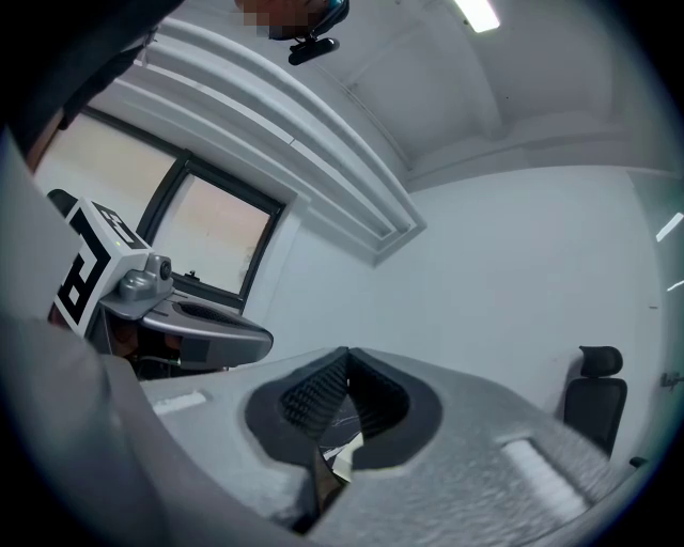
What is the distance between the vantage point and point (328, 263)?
143.6 cm

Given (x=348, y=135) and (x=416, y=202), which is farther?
(x=416, y=202)

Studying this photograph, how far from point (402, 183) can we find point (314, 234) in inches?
61.91

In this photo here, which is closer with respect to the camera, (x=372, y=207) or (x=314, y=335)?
(x=314, y=335)

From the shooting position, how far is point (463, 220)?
1232 mm

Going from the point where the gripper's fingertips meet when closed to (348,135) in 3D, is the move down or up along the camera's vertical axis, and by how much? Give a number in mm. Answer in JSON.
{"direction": "up", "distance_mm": 848}

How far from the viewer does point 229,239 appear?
1.143 meters

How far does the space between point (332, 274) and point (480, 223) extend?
1.376 metres

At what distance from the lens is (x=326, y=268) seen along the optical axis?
1.421 metres

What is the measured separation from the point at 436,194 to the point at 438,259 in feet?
2.557

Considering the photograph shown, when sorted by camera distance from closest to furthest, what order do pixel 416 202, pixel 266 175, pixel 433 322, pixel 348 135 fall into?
pixel 348 135 → pixel 266 175 → pixel 433 322 → pixel 416 202

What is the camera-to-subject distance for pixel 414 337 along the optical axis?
1204 mm

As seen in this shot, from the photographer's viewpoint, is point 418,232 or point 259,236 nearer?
point 259,236

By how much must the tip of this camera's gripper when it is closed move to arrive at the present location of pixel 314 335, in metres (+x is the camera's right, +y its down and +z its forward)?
(-0.244, 0.543, 1.220)

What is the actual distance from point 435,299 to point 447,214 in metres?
0.842

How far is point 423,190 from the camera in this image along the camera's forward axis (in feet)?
5.554

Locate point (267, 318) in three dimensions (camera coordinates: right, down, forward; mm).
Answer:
(-555, 378, 1088)

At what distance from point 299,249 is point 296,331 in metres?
0.666

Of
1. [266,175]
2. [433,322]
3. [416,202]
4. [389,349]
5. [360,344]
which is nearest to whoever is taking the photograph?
[266,175]

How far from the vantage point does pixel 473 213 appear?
1.173 metres

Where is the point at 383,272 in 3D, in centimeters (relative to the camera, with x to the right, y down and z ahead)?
(42.5, 6.0, 170.8)

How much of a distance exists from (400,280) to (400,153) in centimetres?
187.9

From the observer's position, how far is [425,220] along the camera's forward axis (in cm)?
153.5

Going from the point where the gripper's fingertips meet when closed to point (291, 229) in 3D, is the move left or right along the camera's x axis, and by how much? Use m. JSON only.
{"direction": "left", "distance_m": 0.390}

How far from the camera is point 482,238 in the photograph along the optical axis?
1061 mm

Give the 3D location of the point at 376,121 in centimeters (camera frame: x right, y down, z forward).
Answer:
(42.3, -187.1, 162.6)

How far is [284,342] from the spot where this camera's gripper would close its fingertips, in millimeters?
1265
